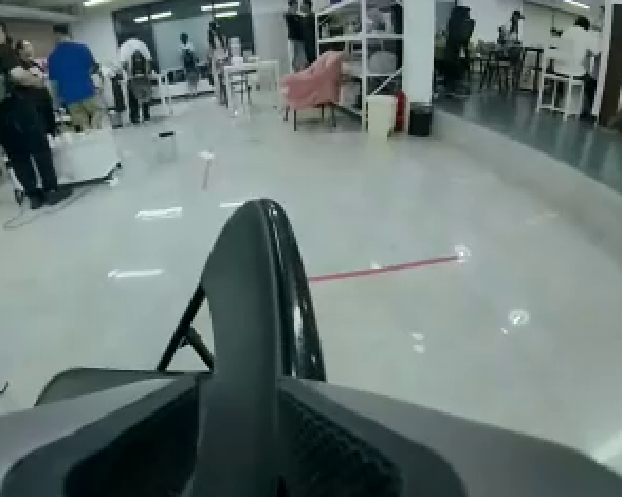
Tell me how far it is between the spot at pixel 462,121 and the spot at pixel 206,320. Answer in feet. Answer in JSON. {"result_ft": 9.5}
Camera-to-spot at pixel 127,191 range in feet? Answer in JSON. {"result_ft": 7.4}
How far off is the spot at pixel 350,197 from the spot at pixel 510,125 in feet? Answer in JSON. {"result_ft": 6.0}
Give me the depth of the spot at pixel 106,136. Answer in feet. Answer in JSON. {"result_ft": 8.2}
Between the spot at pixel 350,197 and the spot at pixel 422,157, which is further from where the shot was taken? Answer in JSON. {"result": "spot at pixel 422,157"}
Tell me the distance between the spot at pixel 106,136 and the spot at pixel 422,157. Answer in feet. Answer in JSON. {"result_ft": 9.6}
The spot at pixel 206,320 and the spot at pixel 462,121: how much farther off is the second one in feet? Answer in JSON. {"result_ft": 5.5}
